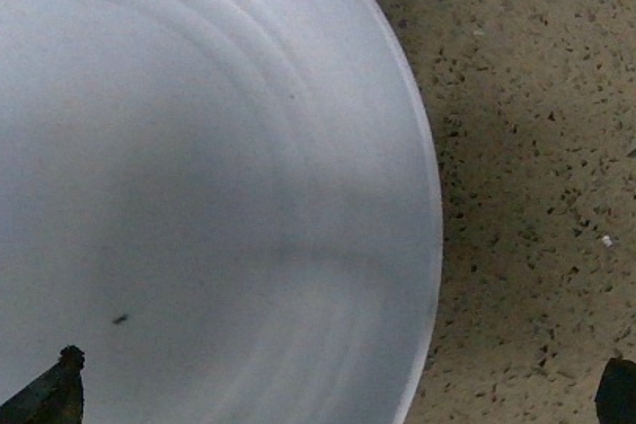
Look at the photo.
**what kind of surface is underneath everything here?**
it's a brownish speckled surface with lots of small dark flecks.

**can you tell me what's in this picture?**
a close-up of part of a pale, round plate-like object on a speckled surface, with two dark gripper tips at the bottom edge.

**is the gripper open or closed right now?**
it's open

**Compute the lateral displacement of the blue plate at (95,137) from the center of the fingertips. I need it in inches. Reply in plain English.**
About 2.4 inches to the left, I think.

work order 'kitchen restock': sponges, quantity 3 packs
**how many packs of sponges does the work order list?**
3 packs

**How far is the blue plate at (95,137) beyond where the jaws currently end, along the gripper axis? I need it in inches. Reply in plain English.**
The blue plate at (95,137) is 3.4 inches ahead.

